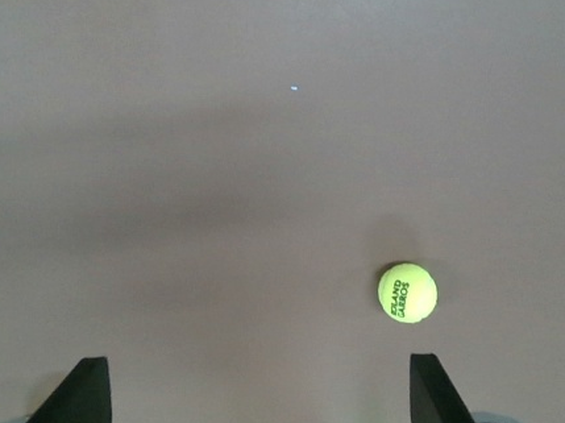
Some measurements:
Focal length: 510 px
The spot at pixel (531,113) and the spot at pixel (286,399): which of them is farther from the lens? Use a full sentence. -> Of the spot at pixel (531,113) and the spot at pixel (286,399), the one farther from the camera is the spot at pixel (286,399).
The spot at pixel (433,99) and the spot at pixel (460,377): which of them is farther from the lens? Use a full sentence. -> Of the spot at pixel (433,99) and the spot at pixel (460,377), the one farther from the camera is the spot at pixel (460,377).
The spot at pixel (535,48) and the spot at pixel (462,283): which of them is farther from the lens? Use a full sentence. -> Of the spot at pixel (535,48) and the spot at pixel (462,283), the one farther from the camera is the spot at pixel (462,283).
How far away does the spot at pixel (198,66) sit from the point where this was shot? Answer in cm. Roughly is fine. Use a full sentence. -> From where the picture was taken, the spot at pixel (198,66) is about 56 centimeters away.
